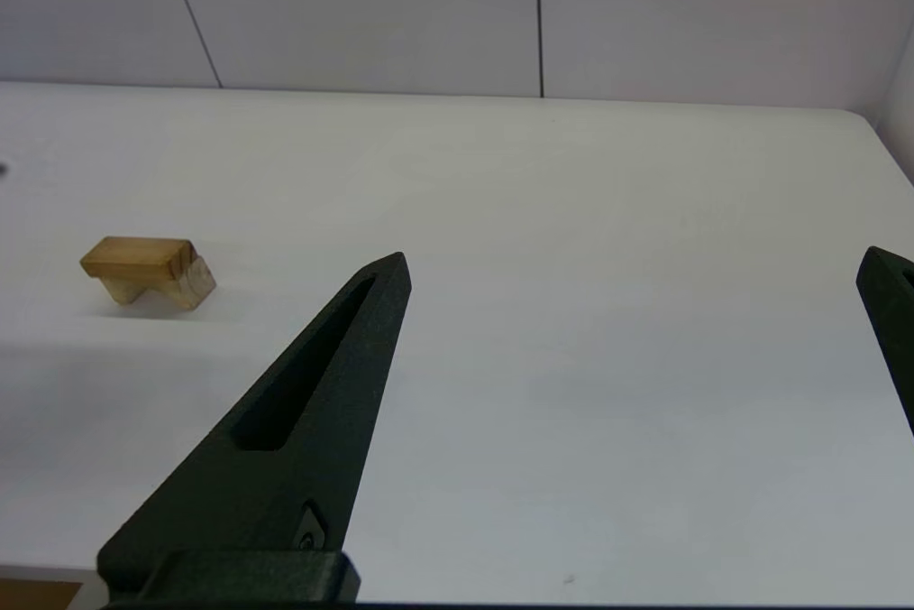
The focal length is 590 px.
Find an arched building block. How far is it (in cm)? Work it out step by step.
Location: (149, 272)
Opposite edges: (82, 267), (213, 276)
Size in the image = sqrt((213 - 82)^2 + (276 - 267)^2) = 131 px
Real size ≈ 8.4 cm
Distance = focal length * real size / size in the image = 590 * 8.4 / 131 = 37.8 cm
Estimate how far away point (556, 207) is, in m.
0.509
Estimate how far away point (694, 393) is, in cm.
35.7
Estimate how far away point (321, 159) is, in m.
0.569
